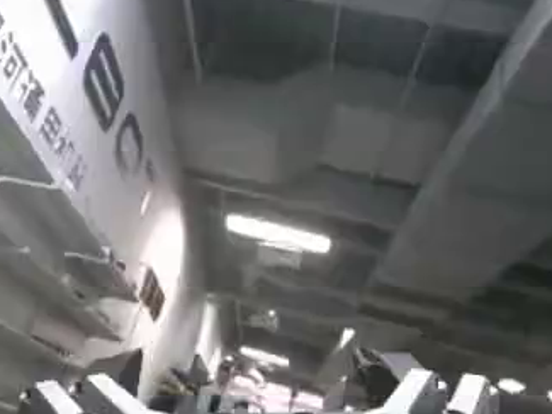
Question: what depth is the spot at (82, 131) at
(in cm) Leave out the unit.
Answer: 375.2

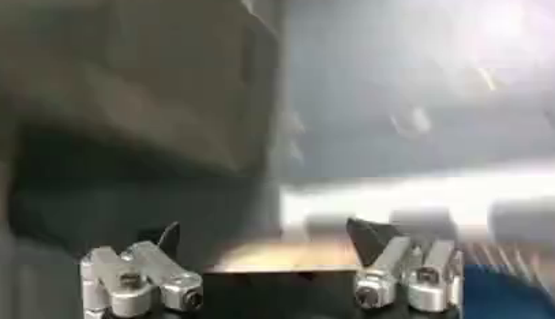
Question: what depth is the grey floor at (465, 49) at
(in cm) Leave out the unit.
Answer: 45.7

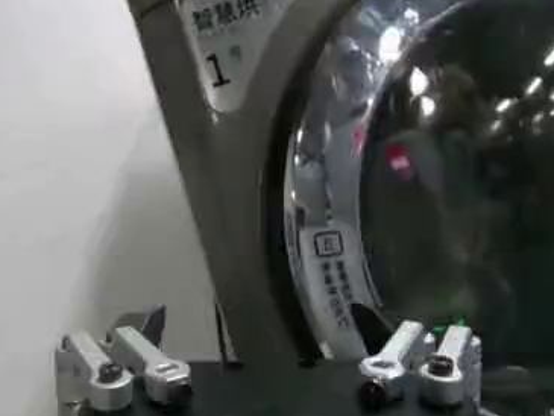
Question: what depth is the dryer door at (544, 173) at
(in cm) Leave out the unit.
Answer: 53.5

